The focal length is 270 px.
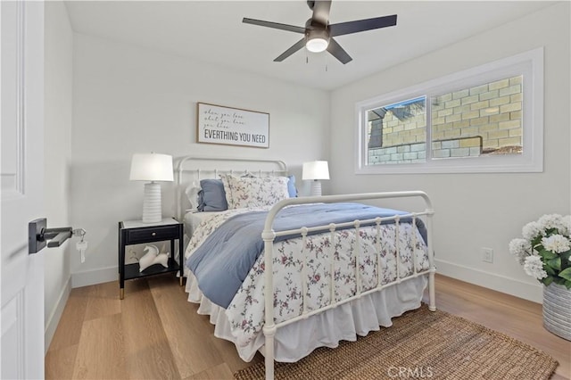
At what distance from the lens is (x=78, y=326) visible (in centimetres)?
184

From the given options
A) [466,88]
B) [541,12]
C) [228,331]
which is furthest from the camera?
[466,88]

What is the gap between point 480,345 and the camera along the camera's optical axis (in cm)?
162

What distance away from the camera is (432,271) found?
2.07 metres

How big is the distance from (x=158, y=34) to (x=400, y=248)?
281cm

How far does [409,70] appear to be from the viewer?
124 inches

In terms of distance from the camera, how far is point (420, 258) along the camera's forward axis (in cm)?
204

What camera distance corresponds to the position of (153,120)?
284 centimetres

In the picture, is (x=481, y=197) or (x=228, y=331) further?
(x=481, y=197)

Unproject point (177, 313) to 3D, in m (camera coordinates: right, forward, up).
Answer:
(-0.80, 2.01, -0.92)

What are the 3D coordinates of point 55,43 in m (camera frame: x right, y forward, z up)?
(-1.61, 1.90, 1.03)

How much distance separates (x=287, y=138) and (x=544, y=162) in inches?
104

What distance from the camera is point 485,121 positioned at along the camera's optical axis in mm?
2600

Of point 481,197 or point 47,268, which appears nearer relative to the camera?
point 47,268

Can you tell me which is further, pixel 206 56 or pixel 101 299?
pixel 206 56

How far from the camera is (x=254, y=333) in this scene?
4.29 feet

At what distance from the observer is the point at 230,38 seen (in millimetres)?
2619

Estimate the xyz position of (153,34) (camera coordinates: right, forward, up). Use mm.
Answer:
(-1232, 2541, 1457)

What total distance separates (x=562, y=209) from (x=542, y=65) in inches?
45.7

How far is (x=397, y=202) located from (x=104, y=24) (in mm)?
3501

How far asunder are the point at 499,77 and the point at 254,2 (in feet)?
7.45

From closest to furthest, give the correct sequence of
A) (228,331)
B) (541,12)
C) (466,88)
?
(228,331)
(541,12)
(466,88)

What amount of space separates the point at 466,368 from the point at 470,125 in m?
2.22
